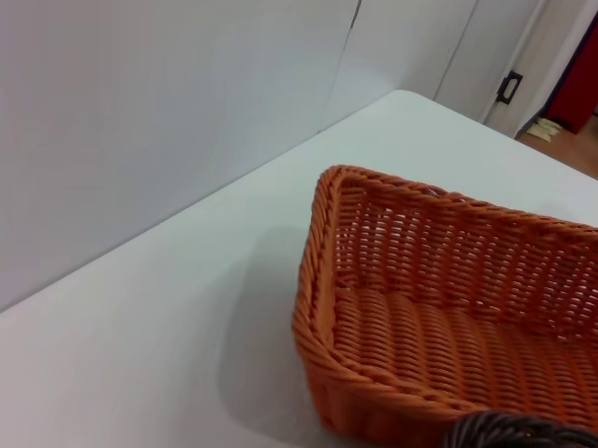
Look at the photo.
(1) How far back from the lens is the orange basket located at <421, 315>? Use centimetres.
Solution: about 45.1 centimetres
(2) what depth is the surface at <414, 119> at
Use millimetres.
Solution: about 760 millimetres
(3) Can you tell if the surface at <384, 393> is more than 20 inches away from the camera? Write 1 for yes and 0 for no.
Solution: 0
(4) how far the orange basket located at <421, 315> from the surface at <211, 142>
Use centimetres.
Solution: about 20.9 centimetres
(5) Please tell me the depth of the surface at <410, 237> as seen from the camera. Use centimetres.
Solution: about 45.2 centimetres
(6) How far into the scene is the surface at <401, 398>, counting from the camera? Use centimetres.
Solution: about 29.1 centimetres
